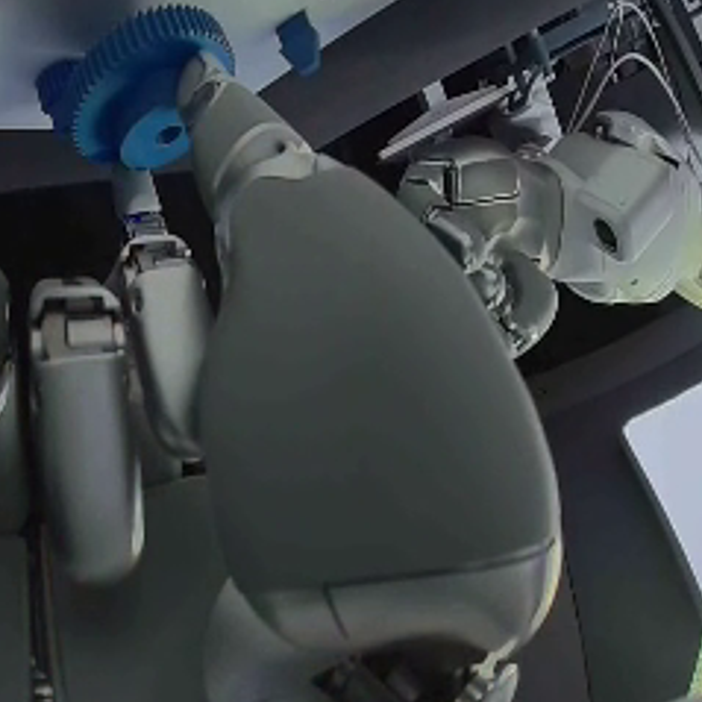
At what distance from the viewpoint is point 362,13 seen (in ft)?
0.67

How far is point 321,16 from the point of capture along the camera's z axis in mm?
183

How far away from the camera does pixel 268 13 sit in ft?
0.51

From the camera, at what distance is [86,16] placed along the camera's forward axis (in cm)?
9.0

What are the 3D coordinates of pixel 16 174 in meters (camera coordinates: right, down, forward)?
(-0.198, -0.078, 0.167)

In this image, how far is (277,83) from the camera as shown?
0.26 metres

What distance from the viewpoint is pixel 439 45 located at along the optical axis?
351mm

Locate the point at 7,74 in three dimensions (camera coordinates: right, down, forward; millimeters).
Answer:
(-120, -75, 88)

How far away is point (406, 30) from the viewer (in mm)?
272

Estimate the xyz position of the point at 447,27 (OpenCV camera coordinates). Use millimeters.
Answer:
(101, -225, 309)

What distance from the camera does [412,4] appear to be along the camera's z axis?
229mm

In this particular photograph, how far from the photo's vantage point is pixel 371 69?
0.33m
